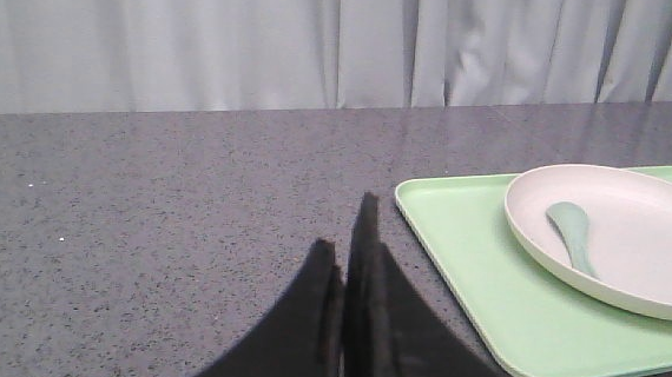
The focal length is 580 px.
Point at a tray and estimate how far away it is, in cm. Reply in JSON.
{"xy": [560, 339], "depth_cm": 40.9}
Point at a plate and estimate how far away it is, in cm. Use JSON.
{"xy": [659, 237], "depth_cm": 54.1}
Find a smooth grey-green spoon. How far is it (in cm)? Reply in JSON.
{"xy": [568, 216], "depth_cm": 53.3}
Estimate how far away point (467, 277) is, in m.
0.465
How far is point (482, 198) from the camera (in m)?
0.589
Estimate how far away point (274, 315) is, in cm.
8.8
